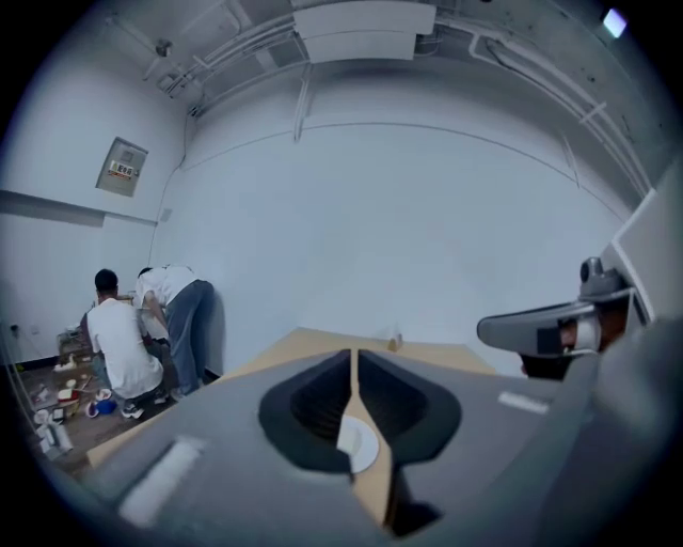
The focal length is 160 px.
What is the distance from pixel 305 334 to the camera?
795 millimetres

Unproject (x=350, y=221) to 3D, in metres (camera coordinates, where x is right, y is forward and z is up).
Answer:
(0.028, 0.854, 0.276)

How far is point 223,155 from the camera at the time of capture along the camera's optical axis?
1020 millimetres

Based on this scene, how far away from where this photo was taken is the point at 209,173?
1.04m

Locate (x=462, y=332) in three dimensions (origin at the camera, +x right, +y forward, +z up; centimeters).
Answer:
(65.2, 75.1, -33.8)

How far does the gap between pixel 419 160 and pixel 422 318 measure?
2.969 ft

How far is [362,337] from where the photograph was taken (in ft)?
2.74

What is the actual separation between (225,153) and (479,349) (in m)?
2.38

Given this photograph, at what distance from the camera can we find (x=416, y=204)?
0.80 metres

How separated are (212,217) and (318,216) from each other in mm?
902

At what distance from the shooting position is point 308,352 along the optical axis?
62.8 centimetres

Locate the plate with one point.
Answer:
(360, 446)

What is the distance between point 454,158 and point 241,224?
143.7cm

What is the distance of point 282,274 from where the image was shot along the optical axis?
91.6 centimetres

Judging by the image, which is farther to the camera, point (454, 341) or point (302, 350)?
point (454, 341)

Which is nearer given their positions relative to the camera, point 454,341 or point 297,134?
point 454,341

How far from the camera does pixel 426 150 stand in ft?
2.55

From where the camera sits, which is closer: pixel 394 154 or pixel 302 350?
pixel 302 350
